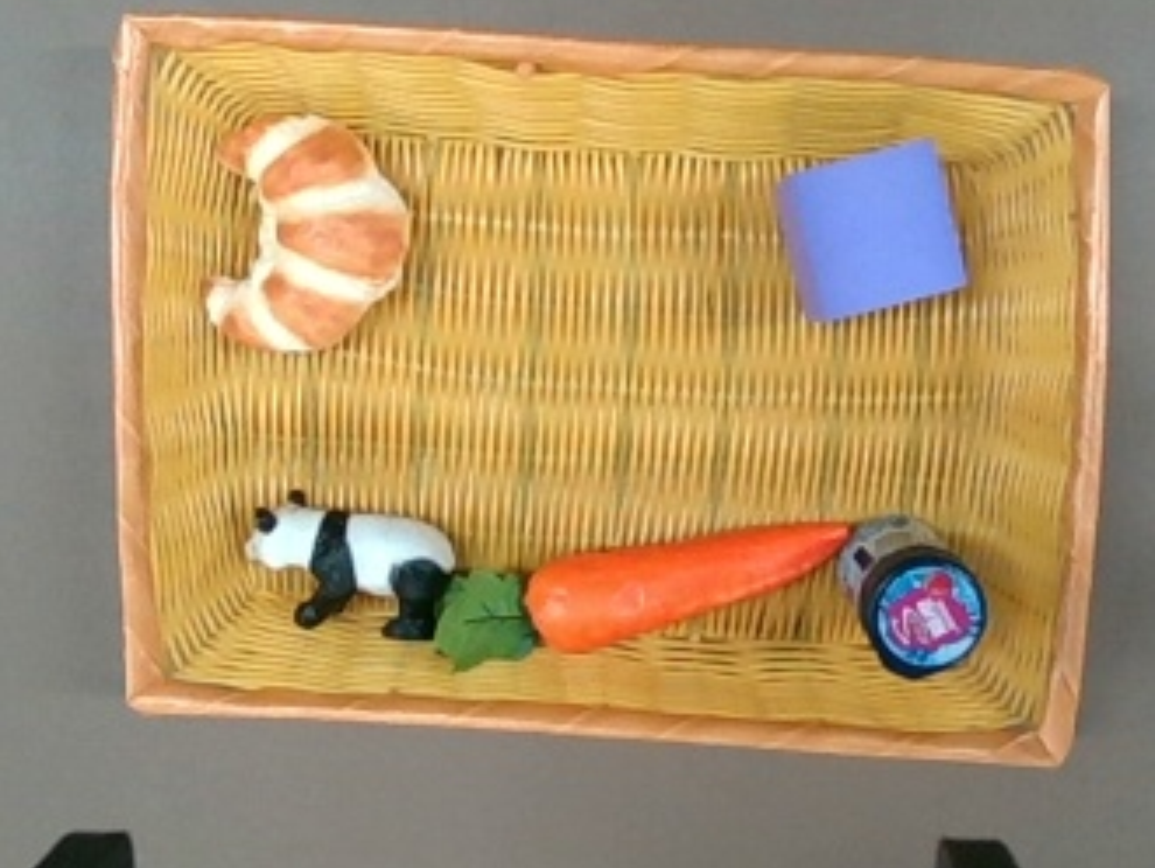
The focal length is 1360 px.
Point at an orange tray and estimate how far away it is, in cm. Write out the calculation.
Pixel: (610, 708)
Edge pixels: (112, 360), (1105, 419)
Size in pixels = √((1105 − 112)² + (419 − 360)²) = 995 px
Physical size ≈ 39.9 cm
Distance from the camera = focal length × physical size / size in pixels = 1360 × 39.9 / 995 = 54.5 cm
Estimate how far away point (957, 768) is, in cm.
62.8
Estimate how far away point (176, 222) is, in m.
0.57
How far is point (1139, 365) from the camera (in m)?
0.61
